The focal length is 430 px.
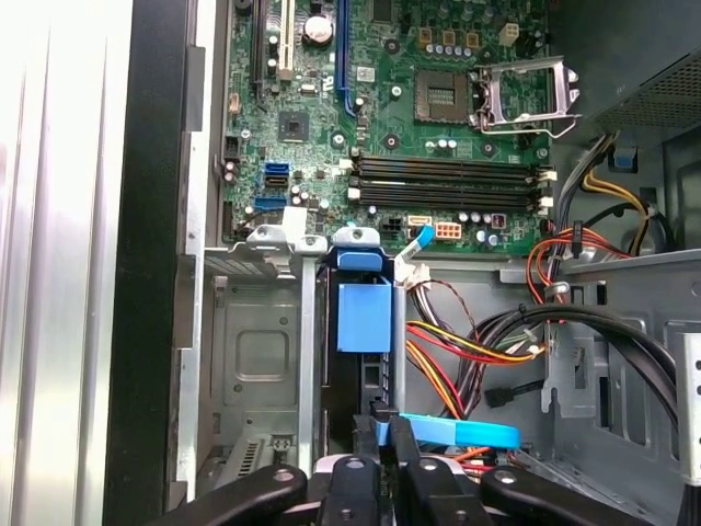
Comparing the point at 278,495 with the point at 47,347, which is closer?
the point at 278,495

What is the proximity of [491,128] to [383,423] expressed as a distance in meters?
0.254

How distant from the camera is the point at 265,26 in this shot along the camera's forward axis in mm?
308

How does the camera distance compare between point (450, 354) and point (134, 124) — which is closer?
point (134, 124)

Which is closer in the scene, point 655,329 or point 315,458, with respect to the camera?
point 315,458

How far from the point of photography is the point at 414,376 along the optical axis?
32.1cm

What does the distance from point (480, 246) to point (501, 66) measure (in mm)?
138

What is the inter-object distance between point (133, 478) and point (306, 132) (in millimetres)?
243

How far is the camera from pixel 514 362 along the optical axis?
0.258 metres

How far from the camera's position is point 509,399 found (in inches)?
12.73

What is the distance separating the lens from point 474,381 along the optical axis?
26.5cm

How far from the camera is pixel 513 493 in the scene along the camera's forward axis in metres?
0.097

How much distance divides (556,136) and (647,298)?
0.137 m

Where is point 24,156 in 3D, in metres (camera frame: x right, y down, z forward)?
(-0.233, -0.081, 0.306)

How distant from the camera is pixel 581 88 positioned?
0.308m

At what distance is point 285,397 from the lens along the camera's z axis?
0.308 metres

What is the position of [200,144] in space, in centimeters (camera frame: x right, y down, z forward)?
(-5.3, -4.5, 15.4)
